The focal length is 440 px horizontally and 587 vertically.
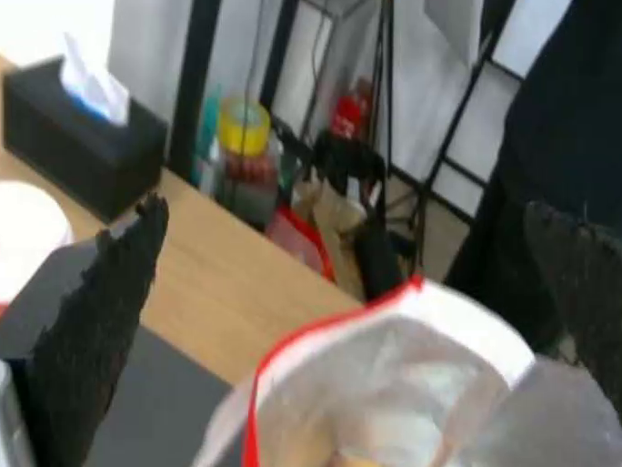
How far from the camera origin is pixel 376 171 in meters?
2.48

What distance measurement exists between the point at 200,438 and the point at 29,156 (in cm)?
41.3

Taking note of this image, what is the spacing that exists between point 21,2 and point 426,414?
0.82m

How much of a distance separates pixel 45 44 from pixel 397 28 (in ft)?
7.29

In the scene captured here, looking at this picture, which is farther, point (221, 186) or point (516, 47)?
point (516, 47)

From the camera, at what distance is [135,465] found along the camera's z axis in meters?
0.47

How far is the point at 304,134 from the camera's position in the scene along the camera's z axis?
1.88 metres

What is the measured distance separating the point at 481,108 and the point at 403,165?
591 millimetres

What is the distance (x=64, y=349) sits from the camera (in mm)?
78

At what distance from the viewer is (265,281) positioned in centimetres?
70.4

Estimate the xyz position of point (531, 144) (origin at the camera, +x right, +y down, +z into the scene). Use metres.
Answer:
(0.456, -0.139, 0.902)

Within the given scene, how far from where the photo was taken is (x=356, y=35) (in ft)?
7.57

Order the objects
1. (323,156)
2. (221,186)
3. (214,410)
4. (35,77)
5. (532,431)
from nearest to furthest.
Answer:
1. (532,431)
2. (214,410)
3. (35,77)
4. (221,186)
5. (323,156)

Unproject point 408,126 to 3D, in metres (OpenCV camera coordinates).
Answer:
(0.630, -0.521, 2.828)

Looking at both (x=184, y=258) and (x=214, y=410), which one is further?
(x=184, y=258)

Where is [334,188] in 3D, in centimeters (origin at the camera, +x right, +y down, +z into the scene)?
(11.6, -16.9, 220.9)

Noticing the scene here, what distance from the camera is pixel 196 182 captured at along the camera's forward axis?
106.2cm

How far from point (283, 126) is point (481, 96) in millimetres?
1522

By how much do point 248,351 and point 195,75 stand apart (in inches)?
17.90

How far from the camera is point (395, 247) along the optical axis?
2305 millimetres

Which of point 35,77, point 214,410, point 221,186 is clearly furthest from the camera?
point 221,186

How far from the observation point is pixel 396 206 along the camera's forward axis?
105.80 inches

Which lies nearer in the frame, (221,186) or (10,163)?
(10,163)
